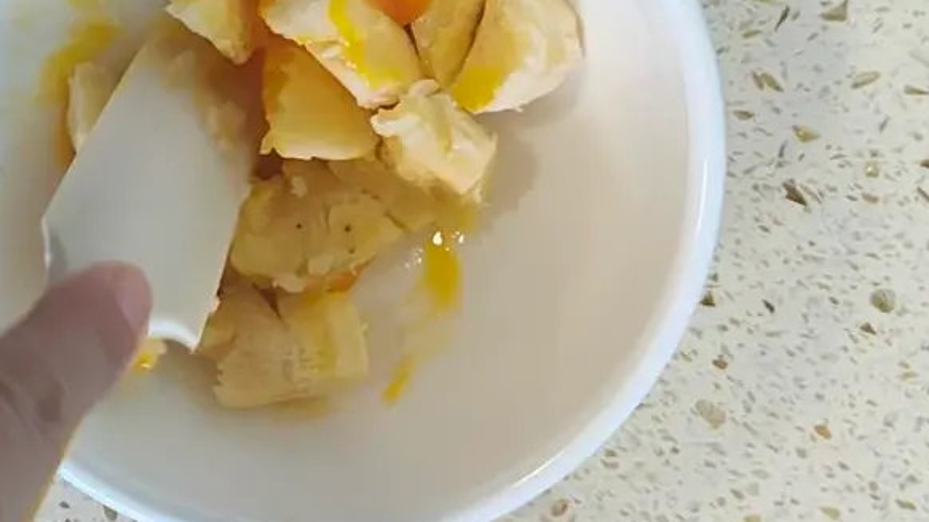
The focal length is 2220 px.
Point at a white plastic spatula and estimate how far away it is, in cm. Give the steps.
Position in the image: (162, 179)
Opposite edges: (152, 336), (187, 32)
Span in pixels = sqrt((187 - 152)^2 + (336 - 32)^2) = 306 px
Physical span: about 5.3 cm
Distance = focal length * physical span / span in pixels = 2220 * 5.3 / 306 = 38.5 cm
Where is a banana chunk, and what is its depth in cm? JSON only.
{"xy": [517, 35], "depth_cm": 38.5}
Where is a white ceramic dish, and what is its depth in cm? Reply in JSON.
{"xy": [524, 270], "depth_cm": 40.3}
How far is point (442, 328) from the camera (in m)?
0.405
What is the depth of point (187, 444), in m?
0.392
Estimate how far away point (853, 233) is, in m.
0.412
